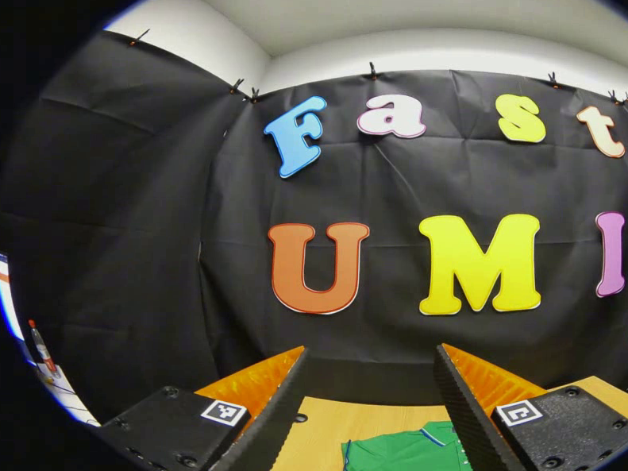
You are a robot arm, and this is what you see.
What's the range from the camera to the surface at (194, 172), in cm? 85.0 centimeters.
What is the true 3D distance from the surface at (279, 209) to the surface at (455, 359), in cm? 79.5 centimeters.
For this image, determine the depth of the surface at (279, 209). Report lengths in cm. 85.6 centimeters.
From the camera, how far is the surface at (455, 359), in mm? 105 millimeters.
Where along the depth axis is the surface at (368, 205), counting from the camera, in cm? 73.7 centimeters.
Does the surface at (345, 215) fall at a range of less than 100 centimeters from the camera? Yes.
